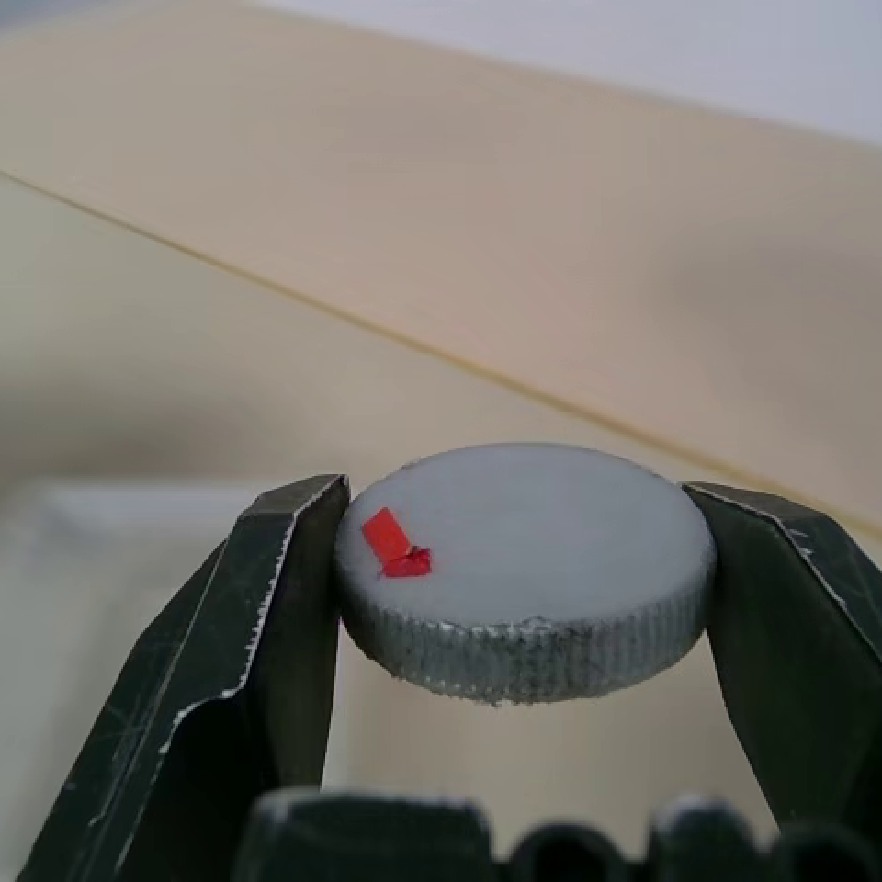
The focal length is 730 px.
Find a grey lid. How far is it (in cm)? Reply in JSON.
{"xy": [565, 588], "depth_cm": 7.8}
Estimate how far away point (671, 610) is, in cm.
7.7
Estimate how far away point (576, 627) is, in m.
0.072
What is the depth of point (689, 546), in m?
0.085
